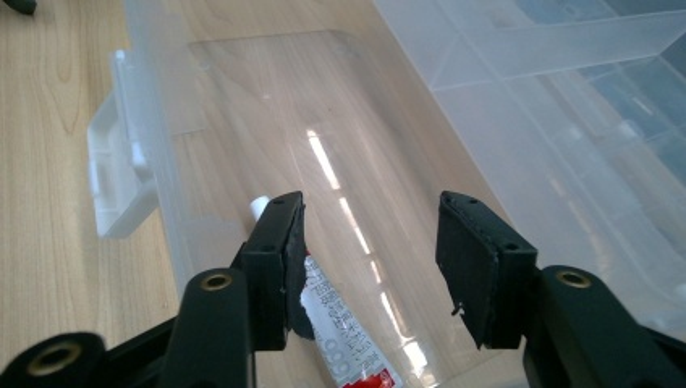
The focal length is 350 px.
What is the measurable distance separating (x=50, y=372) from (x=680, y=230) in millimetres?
399

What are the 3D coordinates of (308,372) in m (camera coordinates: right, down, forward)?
(-0.019, 0.099, 0.194)

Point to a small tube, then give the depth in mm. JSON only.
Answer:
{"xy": [343, 332], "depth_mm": 193}

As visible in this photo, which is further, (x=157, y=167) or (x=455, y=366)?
(x=455, y=366)

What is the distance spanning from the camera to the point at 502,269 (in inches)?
2.79

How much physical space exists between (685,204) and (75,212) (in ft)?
1.530

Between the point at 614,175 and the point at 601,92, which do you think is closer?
the point at 614,175

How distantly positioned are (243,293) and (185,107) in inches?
9.31

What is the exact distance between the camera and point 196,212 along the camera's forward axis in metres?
0.225

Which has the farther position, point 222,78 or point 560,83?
point 560,83

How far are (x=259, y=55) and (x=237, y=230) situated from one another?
161 millimetres

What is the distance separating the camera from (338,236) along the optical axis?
236mm

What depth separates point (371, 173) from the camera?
264 millimetres

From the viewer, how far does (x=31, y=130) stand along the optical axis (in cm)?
23.1

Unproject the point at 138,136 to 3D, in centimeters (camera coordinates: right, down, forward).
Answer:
(-7.8, -2.2, 13.4)

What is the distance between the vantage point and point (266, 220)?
87 mm

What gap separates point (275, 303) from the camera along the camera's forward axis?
7.4 cm

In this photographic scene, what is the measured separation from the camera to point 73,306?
18.8 centimetres
